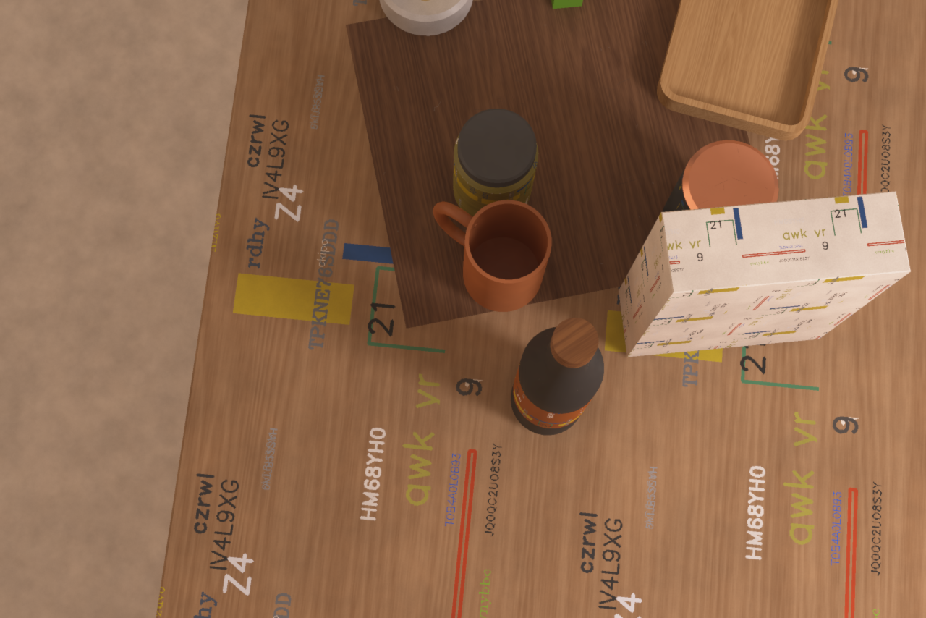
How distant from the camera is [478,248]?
3.566 feet

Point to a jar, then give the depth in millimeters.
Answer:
(494, 160), 997 millimeters

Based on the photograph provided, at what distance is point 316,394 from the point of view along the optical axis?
1.061 meters

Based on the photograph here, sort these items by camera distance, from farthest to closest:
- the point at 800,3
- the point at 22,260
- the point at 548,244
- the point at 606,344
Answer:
1. the point at 22,260
2. the point at 800,3
3. the point at 606,344
4. the point at 548,244

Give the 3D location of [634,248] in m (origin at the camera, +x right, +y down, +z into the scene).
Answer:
(0.144, -0.051, 1.093)

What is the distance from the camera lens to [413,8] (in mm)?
1103

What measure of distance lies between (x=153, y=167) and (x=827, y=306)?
4.210ft

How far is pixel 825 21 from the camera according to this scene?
1125 millimetres

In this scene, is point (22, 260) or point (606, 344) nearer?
point (606, 344)

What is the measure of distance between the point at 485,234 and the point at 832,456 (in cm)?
33.5

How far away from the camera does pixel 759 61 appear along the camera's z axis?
3.712 ft

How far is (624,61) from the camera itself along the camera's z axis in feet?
3.716

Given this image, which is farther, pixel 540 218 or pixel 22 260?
pixel 22 260

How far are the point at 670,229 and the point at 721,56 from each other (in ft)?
1.055

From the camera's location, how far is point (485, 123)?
1004 mm

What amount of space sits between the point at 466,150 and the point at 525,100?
0.479ft

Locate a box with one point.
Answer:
(760, 272)

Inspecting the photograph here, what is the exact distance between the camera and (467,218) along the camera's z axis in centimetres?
101.1

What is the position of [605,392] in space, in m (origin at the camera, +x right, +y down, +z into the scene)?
(0.117, 0.068, 1.065)
